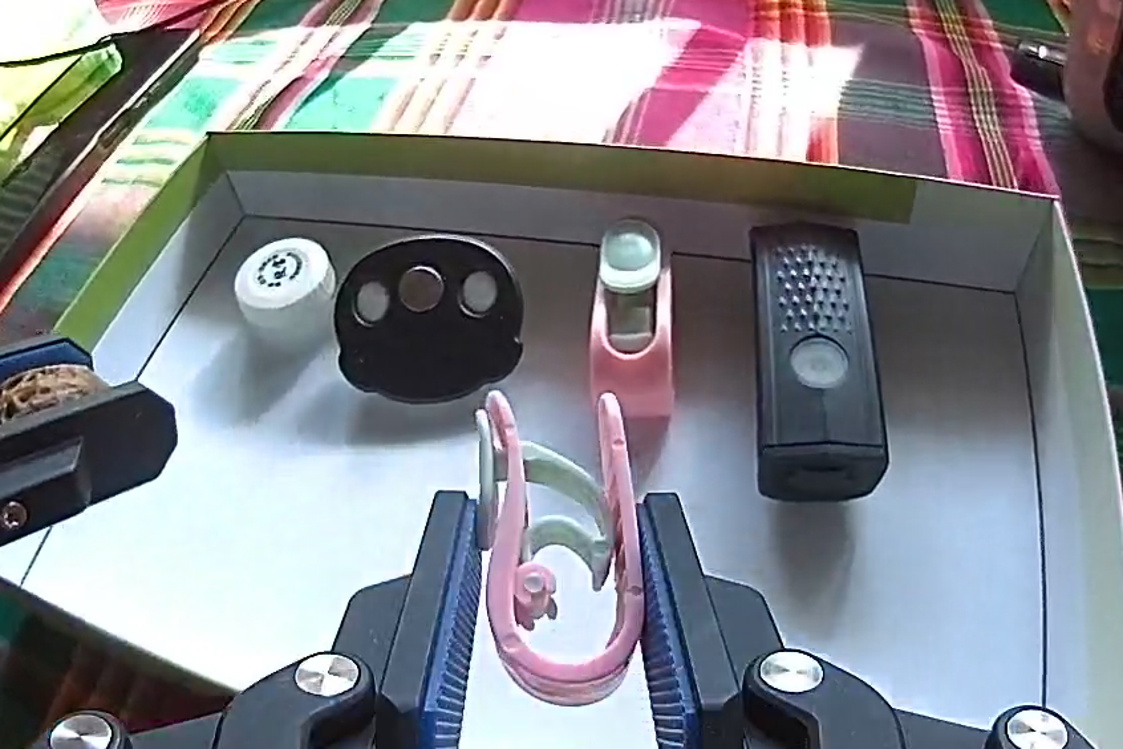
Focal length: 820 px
Operator: If you measured both the white round cap located at (284,282) and the black disc, which would turn out narrower?
Robot: The white round cap
Operator: which way would the black remote have to go, left or right, to be in the middle of the frame horizontally?
Robot: Left
Operator: Moving the black disc horizontally to reach the black remote: right or left?
Robot: Right
Operator: For the pink clip to end up at the black disc, does it shift right or left?
Robot: Left
Operator: hey, in this photo is the pink clip on the left or right side of the white round cap located at (284,282)?
Robot: Right
